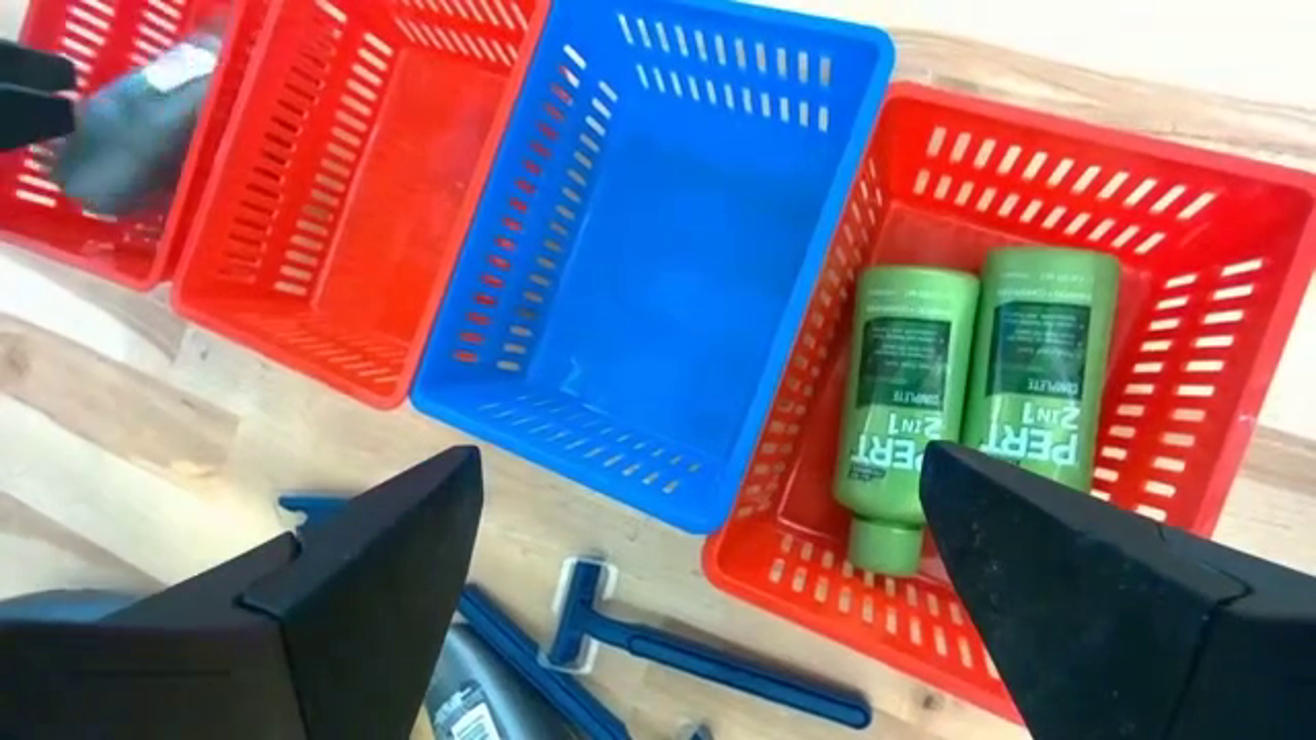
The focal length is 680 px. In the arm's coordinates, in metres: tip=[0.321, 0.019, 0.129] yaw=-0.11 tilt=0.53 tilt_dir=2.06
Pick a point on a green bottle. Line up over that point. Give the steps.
Green bottle: at (916, 301)
Spot straight below the gripper: (806, 446)
Gap right in the image ≈ 0.036 m
Gap up in the image ≈ 0.046 m
Image right, in the arm's axes = (cos(yaw), sin(yaw)) = (cos(-0.11), sin(-0.11)) = (0.994, -0.110)
Image up, in the arm's axes = (-sin(yaw), cos(yaw)) = (0.110, 0.994)
Move = gap right * image right + gap up * image up = 0.036 * (0.994, -0.110) + 0.046 * (0.110, 0.994) = (0.041, 0.042) m
New position = tip + move = (0.321, 0.019) + (0.041, 0.042) = (0.362, 0.061) m
Length of the move = sqrt(0.041^2 + 0.042^2) = 0.059 m
Already lined up (within 0.02 m)? 0.059 >= 0.02, so no
